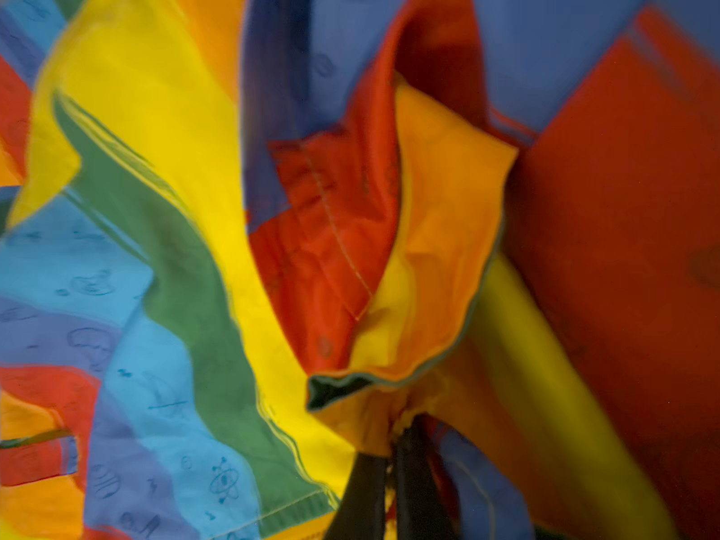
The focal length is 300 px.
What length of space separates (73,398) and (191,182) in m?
0.19

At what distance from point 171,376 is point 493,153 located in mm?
154

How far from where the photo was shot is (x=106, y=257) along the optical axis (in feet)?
0.45

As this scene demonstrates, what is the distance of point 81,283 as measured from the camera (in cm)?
14.4

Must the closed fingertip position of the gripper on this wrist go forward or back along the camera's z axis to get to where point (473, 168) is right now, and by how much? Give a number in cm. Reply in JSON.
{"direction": "back", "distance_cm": 3.3}

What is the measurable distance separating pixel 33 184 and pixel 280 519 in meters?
0.17

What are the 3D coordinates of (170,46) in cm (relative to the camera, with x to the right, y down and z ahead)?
(-5.4, -6.0, 9.0)

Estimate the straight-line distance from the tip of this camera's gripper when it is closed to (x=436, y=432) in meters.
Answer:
0.02

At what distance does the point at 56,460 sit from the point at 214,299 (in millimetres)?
203

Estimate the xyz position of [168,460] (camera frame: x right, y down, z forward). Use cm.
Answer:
(-9.1, 8.5, 15.7)

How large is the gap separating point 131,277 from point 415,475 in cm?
13.7

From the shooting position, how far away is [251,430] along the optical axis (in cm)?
14.1

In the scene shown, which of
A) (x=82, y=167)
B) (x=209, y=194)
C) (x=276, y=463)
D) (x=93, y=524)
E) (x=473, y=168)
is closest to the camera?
(x=473, y=168)

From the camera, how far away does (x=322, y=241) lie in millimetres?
96

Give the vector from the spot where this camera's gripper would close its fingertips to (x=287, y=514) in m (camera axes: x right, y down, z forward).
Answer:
(-0.040, 0.057, 0.049)

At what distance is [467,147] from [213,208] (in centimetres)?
7.8

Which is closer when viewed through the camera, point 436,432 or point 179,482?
point 436,432

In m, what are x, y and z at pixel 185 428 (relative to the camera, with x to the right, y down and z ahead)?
(-0.080, 0.068, 0.151)

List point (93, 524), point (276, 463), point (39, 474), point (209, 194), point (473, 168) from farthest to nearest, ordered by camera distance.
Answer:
point (39, 474) > point (93, 524) > point (276, 463) > point (209, 194) > point (473, 168)

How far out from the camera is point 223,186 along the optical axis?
0.10 metres

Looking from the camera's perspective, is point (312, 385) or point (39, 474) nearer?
point (312, 385)

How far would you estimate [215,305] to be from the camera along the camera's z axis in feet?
0.40

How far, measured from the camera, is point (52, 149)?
0.404ft

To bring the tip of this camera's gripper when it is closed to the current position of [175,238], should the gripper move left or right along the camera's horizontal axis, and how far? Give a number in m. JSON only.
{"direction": "left", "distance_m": 0.072}

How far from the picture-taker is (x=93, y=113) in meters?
0.10

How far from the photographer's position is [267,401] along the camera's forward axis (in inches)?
5.20

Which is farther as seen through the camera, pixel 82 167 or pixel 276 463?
pixel 276 463
